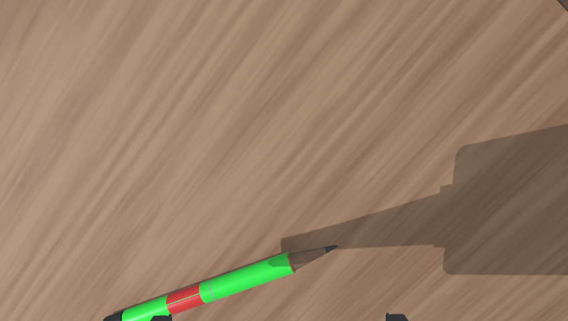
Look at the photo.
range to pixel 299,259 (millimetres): 141
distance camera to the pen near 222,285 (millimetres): 144
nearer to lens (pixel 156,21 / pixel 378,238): pixel 156,21
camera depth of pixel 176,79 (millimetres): 127
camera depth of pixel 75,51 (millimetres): 124
